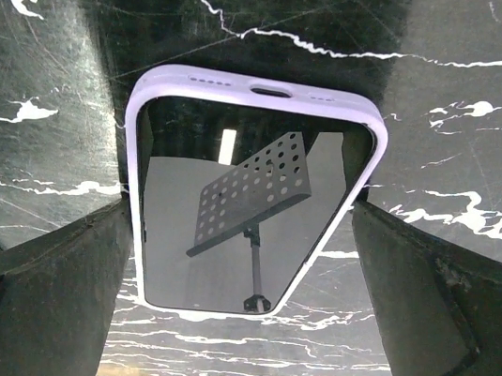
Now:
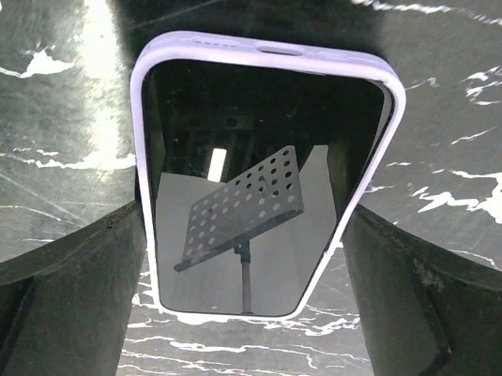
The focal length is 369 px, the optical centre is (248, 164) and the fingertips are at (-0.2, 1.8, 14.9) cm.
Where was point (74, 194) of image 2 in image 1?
[72, 215]
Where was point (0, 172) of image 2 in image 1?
[3, 198]
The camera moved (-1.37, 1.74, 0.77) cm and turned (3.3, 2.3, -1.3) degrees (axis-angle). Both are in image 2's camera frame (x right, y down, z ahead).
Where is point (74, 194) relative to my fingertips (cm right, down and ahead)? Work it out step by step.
Same point in image 1: (72, 215)
Lens distortion: small
With the camera's turn undone = (72, 215) rotated by (-3.3, -2.3, 1.3) degrees = (50, 234)
Parallax in y = 234 − 194 = 40 px
Pixels from centre = 234 − 164 = 70 px
Depth = (focal length × move down − pixels from centre × move ahead) ÷ parallax = (369 × 1.74 − 70 × 0.77) ÷ 40 = (642.06 − 53.9) ÷ 40 = 588.16 ÷ 40 = 14.7 cm
Right of the camera = (x − centre x) × depth ÷ focal length = (74 − 248) × 14.7 ÷ 369 = -6.9 cm
Down from the camera = (y − centre y) × depth ÷ focal length = (194 − 164) × 14.7 ÷ 369 = 1.2 cm
From the fingertips = (right, down, depth) − fingertips = (-6.9, 1.2, 14.7) − (-0.2, 1.8, 14.9) = (-6.7, -0.6, -0.2) cm
Is that point where the fingertips would close? no
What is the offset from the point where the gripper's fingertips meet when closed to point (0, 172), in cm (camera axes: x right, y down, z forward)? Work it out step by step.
Same point in image 1: (3, 198)
Lens distortion: small
With the camera's turn undone = (3, 198) rotated by (-3.3, -2.3, 1.3) degrees = (-22, 215)
Parallax in y = 215 − 172 = 43 px
Pixels from centre = 215 − 164 = 51 px
Depth = (focal length × move down − pixels from centre × move ahead) ÷ parallax = (369 × 1.74 − 51 × 0.77) ÷ 43 = (642.06 − 39.27) ÷ 43 = 602.79 ÷ 43 = 14.0 cm
Right of the camera = (x − centre x) × depth ÷ focal length = (0 − 248) × 14.0 ÷ 369 = -9.4 cm
Down from the camera = (y − centre y) × depth ÷ focal length = (172 − 164) × 14.0 ÷ 369 = 0.3 cm
From the fingertips = (right, down, depth) − fingertips = (-9.4, 0.3, 14.0) − (-0.2, 1.8, 14.9) = (-9.2, -1.5, -0.9) cm
Is that point where the fingertips would close? no
